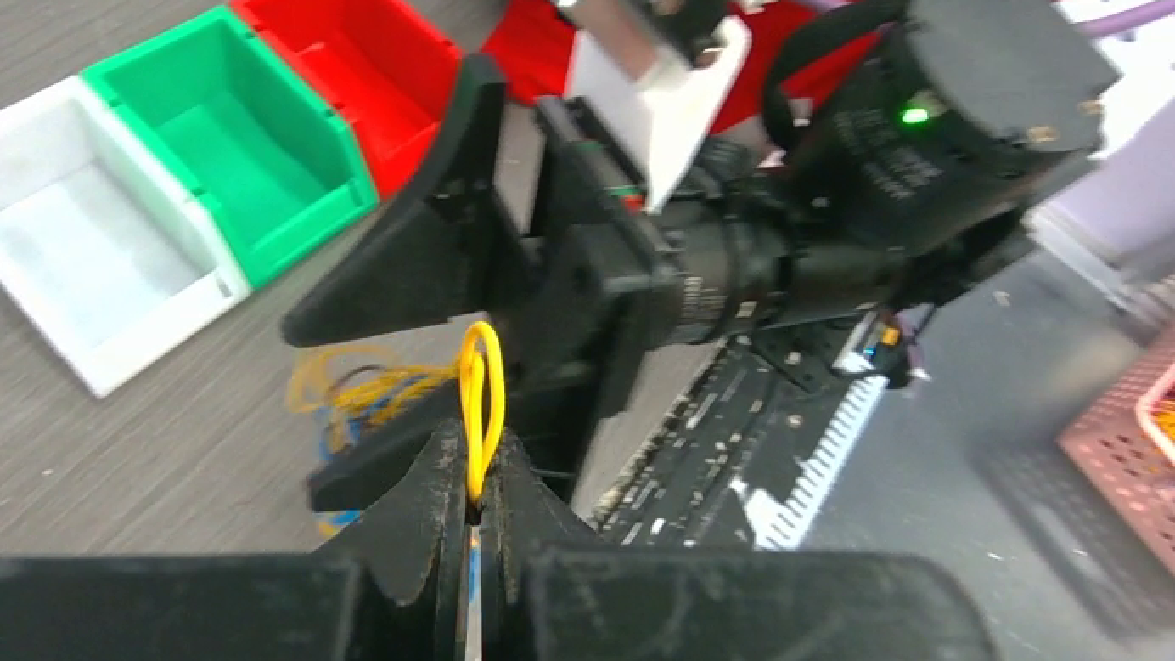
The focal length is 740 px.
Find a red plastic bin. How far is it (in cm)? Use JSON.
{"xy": [330, 16], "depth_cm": 62.9}
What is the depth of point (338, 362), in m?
0.538
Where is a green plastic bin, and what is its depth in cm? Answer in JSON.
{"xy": [219, 107], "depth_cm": 59.6}
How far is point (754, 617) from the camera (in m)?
0.033
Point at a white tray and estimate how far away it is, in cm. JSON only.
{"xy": [60, 201], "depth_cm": 53.3}
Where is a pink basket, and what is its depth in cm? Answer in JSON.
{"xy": [1114, 449], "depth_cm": 62.3}
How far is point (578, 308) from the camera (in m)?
0.173
